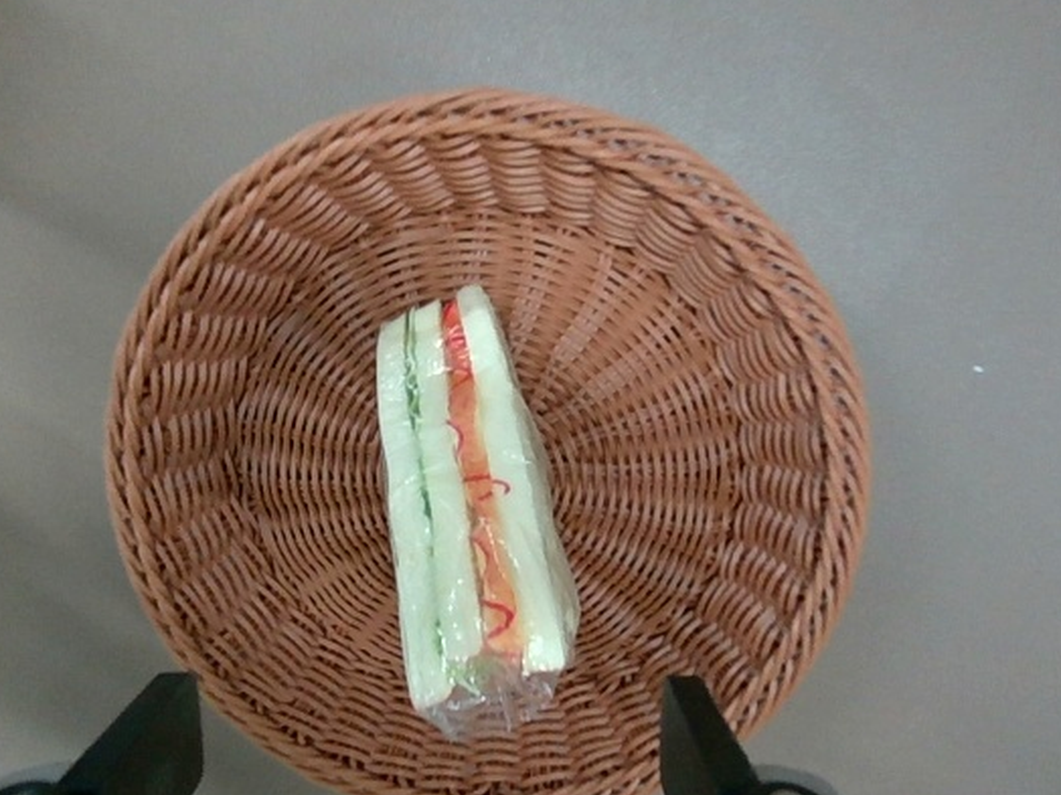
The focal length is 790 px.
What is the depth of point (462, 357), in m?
0.283
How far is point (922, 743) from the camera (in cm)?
36.9
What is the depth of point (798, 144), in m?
0.308
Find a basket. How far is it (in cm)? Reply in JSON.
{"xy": [677, 338], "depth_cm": 32.1}
